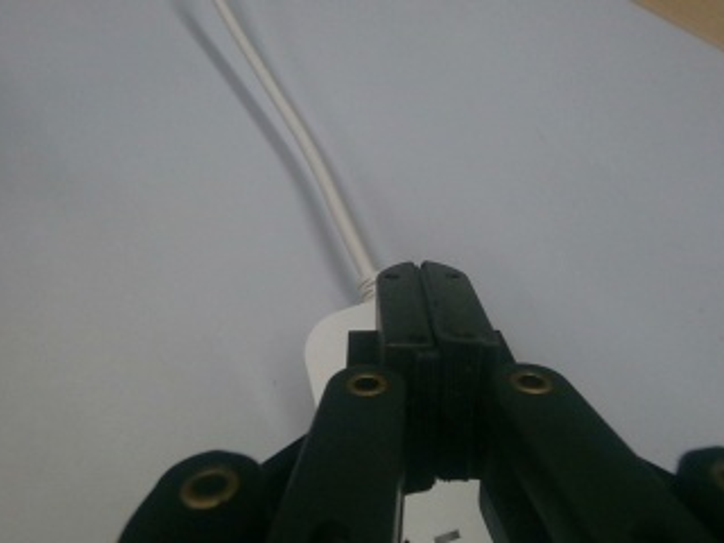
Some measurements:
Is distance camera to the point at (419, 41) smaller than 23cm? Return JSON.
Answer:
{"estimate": false}
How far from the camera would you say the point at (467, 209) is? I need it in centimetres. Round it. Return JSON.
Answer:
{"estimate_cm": 24}
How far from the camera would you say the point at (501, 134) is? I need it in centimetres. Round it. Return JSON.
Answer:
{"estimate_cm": 27}
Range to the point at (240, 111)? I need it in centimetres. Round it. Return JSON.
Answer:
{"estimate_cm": 28}
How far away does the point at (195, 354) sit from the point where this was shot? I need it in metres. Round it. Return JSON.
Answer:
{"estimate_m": 0.21}
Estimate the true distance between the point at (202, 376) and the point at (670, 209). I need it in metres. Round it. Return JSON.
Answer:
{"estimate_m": 0.23}
